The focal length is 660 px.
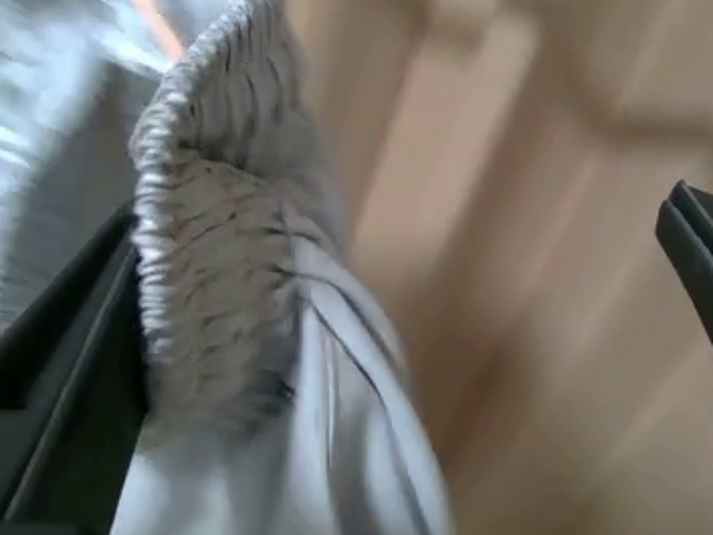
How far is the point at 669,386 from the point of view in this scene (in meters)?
0.608

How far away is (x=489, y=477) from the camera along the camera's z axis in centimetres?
79.6

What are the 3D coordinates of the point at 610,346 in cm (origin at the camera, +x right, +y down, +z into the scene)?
(24.2, 7.5, 62.5)

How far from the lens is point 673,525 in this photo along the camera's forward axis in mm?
674

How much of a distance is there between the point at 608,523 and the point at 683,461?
13.3cm

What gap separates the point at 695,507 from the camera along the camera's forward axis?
64.9cm

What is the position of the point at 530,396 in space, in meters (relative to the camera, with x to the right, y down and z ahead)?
(0.186, 0.137, 0.706)

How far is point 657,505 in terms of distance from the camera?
0.672 meters

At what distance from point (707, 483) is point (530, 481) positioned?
193mm

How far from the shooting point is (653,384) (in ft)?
2.019

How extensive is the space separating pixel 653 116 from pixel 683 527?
0.423m

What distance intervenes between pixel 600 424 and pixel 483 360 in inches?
5.27

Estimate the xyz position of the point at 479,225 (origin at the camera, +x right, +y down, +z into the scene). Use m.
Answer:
(0.123, -0.042, 0.652)

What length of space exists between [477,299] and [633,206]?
193 mm

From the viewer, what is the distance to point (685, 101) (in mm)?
494

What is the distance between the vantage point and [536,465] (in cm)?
74.5

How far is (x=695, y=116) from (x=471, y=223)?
9.06 inches

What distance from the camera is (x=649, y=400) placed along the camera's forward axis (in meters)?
0.626
